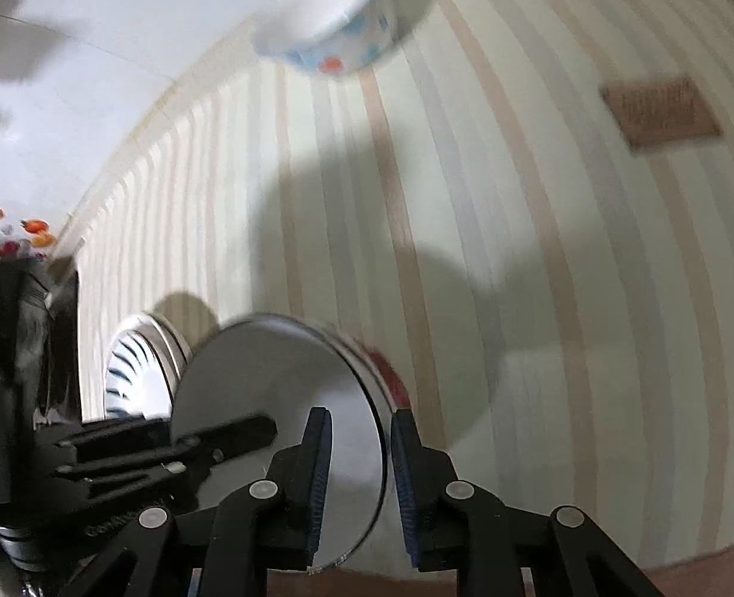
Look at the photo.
camera distance: the spot at pixel (73, 342) less than the spot at pixel (181, 138)?
Nope

What is the Euclidean distance between the spot at pixel (376, 311) and the spot at pixel (312, 124)? [mm] A rough figure will do. Digits only.
176

Estimate depth: the spot at pixel (312, 124). [mm] A rough figure will do. Digits only.
288

what is distance of the spot at pixel (63, 370) to the camera
[mm] A rough figure will do. Digits only.
539

Which object lies further away from the lens, the spot at pixel (584, 427) or the spot at pixel (344, 26)?
spot at pixel (344, 26)

